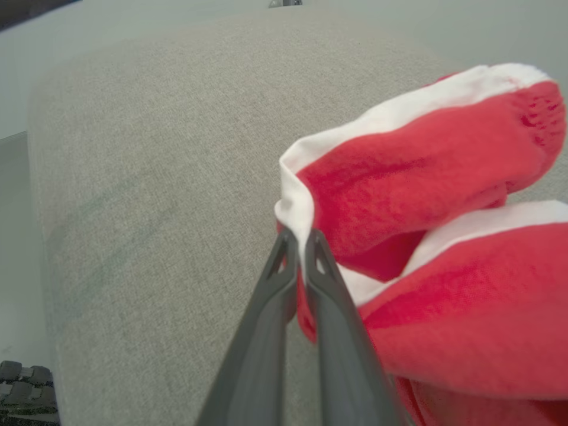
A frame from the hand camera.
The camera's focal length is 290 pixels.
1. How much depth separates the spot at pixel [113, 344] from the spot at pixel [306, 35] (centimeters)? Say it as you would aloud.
Twenty-one centimetres.
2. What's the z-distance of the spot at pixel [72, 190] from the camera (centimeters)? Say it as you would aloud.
Twenty-four centimetres.
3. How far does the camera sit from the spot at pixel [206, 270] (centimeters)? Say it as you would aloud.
Seventeen centimetres.
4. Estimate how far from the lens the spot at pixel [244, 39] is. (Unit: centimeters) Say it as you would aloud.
Thirty-seven centimetres.
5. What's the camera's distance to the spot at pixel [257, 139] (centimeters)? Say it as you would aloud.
Twenty-four centimetres.
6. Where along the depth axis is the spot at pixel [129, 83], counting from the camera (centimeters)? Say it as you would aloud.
Thirty-one centimetres.
